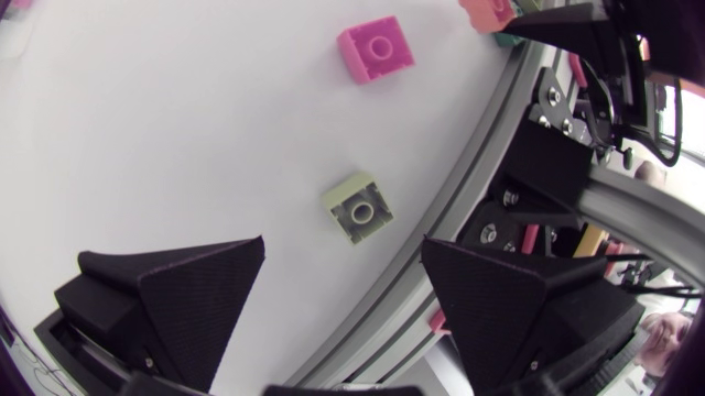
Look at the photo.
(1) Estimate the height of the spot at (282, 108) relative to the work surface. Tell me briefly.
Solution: Relative to the work surface, the height of the spot at (282, 108) is 0.0 cm.
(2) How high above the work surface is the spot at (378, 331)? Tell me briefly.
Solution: Relative to the work surface, the height of the spot at (378, 331) is 3.8 cm.
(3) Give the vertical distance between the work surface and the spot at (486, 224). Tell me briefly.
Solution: The spot at (486, 224) is 4.5 cm above the work surface.
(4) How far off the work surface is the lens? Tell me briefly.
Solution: The lens's height over the work surface is 14.3 cm.
